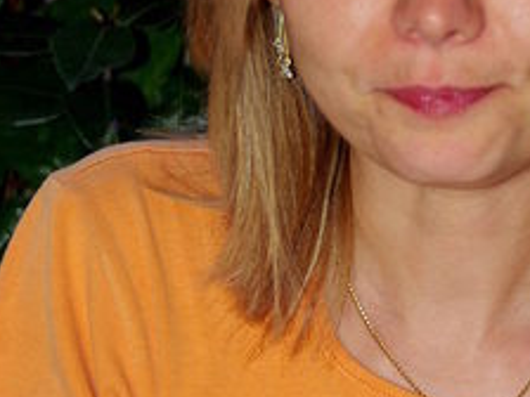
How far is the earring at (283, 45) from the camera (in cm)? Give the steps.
Edges: (273, 8), (289, 81)
True size ≈ 3.0 cm
Apparent size = √((289 − 273)² + (81 − 8)²) = 75 px
Focal length ≈ 3220 px
Distance from the camera = focal length × true size / apparent size = 3220 × 3.0 / 75 = 128.8 cm
